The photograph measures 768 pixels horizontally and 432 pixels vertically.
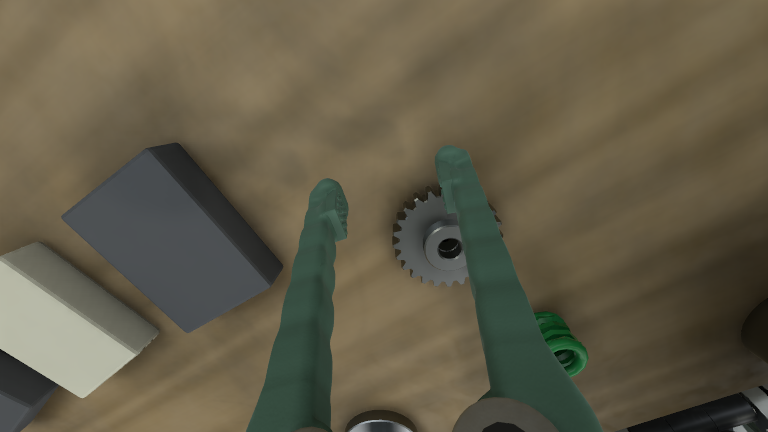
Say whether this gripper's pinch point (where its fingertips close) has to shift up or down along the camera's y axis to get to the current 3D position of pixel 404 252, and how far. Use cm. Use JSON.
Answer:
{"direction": "down", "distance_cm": 4.7}

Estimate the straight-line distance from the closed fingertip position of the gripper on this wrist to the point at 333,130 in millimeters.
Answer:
61

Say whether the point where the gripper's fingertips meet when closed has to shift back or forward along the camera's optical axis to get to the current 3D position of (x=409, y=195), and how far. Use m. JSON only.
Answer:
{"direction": "forward", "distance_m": 0.042}

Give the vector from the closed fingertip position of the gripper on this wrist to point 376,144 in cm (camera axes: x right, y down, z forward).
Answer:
(-0.9, -3.0, 2.9)

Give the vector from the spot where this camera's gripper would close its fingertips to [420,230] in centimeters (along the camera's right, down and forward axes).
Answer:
(2.3, 3.0, 3.5)

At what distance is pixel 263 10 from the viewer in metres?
0.174

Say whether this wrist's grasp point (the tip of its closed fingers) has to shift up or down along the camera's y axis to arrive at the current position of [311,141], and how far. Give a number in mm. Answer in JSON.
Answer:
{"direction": "up", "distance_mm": 32}

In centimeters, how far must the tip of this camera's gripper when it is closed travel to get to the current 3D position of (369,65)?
7.8

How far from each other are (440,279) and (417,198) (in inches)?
2.68

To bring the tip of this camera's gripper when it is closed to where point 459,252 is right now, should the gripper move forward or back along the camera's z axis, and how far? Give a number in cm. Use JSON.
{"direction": "forward", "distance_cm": 3.0}

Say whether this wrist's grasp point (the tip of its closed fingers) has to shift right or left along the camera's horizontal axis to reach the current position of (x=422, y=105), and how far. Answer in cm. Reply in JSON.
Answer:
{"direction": "right", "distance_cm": 2.2}

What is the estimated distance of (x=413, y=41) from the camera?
178mm

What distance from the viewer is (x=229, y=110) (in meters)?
0.196

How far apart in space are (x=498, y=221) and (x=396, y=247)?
0.244 ft

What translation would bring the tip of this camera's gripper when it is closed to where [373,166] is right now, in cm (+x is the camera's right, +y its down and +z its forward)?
(-1.1, -1.6, 3.5)

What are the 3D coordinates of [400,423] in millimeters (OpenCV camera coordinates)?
(17, 210, 293)

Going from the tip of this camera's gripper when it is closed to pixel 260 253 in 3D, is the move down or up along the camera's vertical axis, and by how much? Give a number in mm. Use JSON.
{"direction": "down", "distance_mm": 48}

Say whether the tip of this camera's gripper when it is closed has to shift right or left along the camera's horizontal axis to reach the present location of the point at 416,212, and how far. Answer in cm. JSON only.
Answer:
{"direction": "right", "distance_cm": 1.9}

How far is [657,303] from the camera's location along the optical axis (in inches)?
9.58

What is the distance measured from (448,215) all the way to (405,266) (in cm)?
5.1
